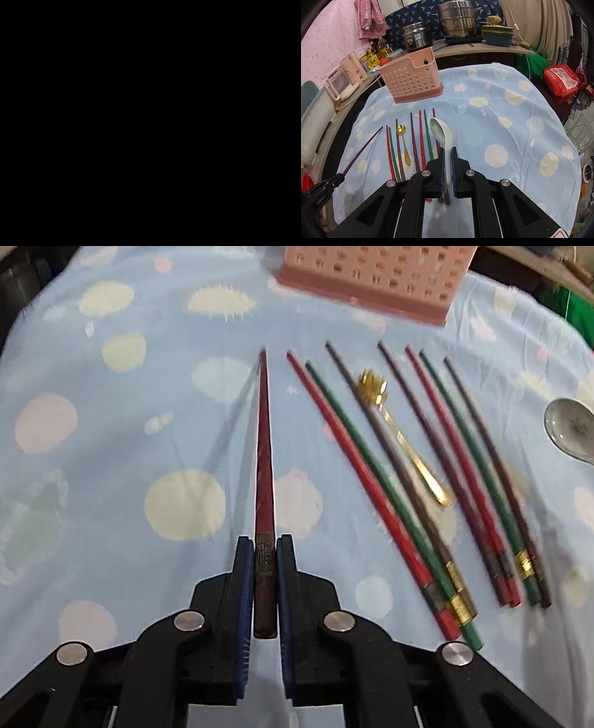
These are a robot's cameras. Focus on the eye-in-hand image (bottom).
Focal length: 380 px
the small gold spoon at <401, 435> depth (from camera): 0.276 meters.
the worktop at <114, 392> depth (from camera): 0.237 meters.
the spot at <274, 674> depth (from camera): 0.176 meters.
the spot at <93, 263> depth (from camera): 0.303 meters.
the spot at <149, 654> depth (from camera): 0.063 meters.
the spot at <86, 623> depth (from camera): 0.163 meters.
